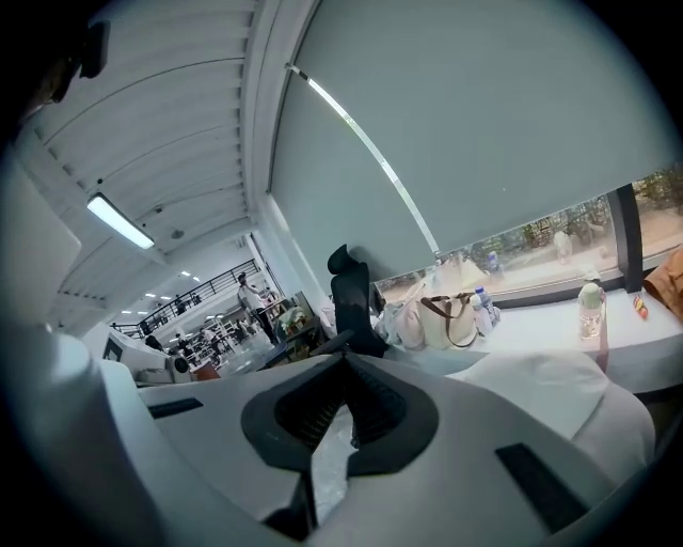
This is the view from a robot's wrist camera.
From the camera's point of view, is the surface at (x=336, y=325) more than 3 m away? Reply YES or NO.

NO

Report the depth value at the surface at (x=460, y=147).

About 0.42 m.

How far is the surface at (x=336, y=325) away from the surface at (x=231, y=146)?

approx 2.34 m

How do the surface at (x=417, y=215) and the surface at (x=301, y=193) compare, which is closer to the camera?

The closer one is the surface at (x=417, y=215).

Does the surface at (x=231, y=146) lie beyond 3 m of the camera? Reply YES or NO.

NO

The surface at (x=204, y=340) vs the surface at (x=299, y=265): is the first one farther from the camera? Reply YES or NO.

YES

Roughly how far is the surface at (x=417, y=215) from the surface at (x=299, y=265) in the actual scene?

They're about 1.80 m apart.

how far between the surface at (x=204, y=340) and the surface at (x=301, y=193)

~5.28 m

